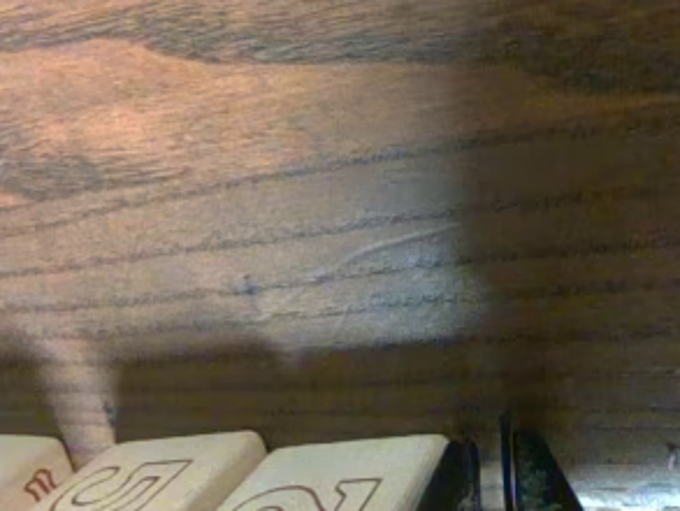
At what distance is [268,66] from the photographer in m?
0.10

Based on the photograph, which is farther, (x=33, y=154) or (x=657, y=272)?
(x=33, y=154)

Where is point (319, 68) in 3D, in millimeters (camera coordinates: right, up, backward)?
(-2, 23, -94)

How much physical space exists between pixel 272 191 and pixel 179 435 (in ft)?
0.15

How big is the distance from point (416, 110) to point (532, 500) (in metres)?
0.05

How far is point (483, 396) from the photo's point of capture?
0.321 ft

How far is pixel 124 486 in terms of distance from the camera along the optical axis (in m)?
0.11

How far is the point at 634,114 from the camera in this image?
0.256 feet

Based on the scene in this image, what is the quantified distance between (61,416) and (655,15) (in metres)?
0.11

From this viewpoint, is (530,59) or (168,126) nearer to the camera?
(530,59)

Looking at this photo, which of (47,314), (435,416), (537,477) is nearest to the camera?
(537,477)

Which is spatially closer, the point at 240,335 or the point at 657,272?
the point at 657,272

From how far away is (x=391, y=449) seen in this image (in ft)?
0.34

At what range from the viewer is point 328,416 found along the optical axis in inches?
4.35

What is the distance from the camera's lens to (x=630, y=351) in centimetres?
8.7

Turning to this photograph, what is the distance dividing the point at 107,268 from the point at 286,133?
3.9 cm

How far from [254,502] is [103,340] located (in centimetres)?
4.0

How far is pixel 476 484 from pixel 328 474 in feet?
0.08

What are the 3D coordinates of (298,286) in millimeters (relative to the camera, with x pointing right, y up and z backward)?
(-5, -4, -106)

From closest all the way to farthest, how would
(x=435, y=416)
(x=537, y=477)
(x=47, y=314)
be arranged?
1. (x=537, y=477)
2. (x=435, y=416)
3. (x=47, y=314)

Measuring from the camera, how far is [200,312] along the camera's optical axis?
0.377ft

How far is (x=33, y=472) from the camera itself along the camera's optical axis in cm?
13.3

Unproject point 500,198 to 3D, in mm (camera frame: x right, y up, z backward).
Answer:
(19, 7, -88)
